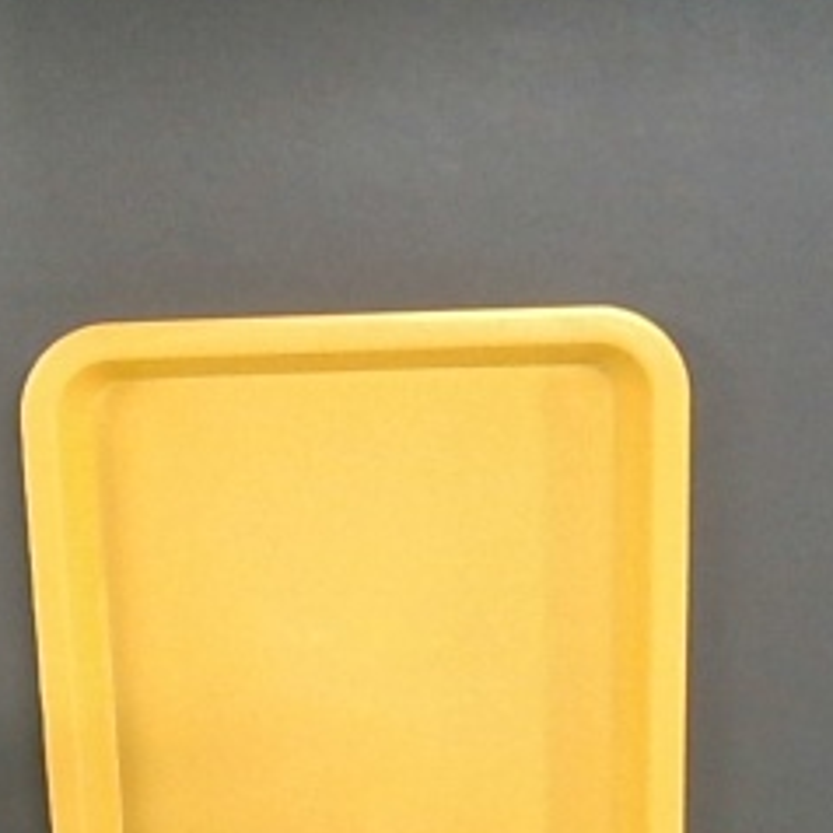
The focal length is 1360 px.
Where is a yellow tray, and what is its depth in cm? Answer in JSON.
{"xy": [365, 561], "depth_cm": 57.2}
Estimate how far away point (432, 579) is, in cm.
57.3
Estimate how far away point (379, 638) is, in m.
0.578
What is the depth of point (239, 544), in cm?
57.2
